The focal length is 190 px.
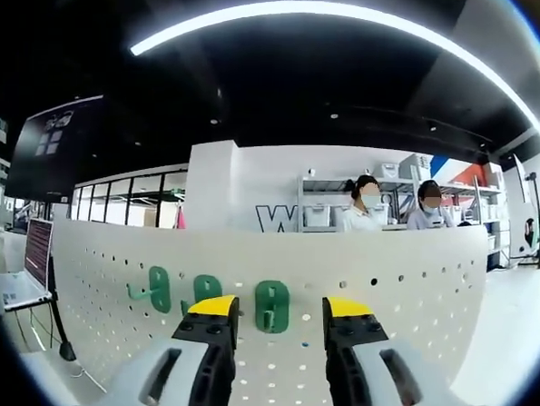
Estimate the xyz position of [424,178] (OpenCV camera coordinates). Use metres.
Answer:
(2.084, -0.352, 1.980)

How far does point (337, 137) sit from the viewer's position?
2705mm

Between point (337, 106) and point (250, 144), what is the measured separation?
1.48 meters

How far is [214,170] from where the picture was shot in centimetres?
267.8

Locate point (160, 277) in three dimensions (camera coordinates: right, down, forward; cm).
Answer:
(-9.8, 6.5, 14.2)

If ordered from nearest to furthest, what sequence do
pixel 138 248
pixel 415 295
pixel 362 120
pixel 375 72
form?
pixel 415 295 < pixel 138 248 < pixel 375 72 < pixel 362 120

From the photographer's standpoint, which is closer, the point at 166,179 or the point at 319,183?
the point at 319,183

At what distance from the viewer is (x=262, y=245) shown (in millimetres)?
136

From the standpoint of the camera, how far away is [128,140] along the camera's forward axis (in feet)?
8.82

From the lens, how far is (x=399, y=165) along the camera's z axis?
227.5 cm

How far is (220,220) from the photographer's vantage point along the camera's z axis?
249.9 centimetres

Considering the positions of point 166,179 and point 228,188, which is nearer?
point 228,188

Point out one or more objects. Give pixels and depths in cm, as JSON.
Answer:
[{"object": "white pegboard mounting plate", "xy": [401, 284], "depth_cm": 11.7}]

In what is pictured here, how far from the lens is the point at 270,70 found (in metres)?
1.83

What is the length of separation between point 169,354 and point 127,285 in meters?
0.15

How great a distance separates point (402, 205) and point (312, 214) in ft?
5.36

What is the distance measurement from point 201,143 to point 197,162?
1.131ft

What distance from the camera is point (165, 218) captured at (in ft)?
11.24
